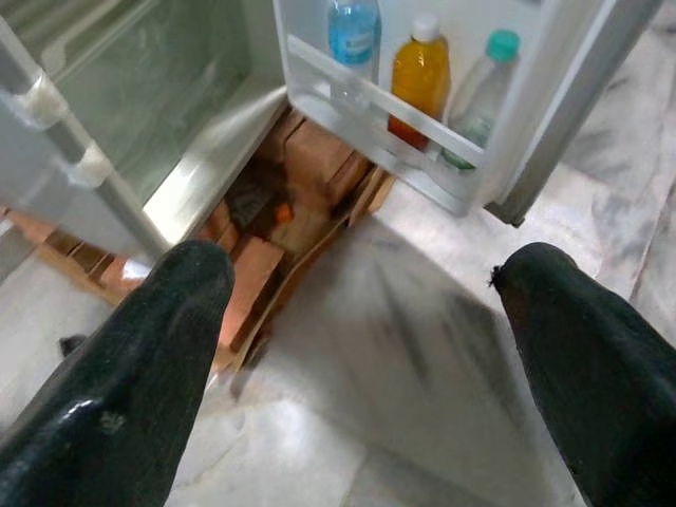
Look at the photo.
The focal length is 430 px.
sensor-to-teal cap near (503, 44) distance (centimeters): 42.1
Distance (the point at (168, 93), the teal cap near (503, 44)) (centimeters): 45.0
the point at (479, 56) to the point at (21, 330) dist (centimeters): 90.6
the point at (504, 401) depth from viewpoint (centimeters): 75.4
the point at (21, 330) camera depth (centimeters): 81.1
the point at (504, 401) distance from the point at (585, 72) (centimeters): 56.9
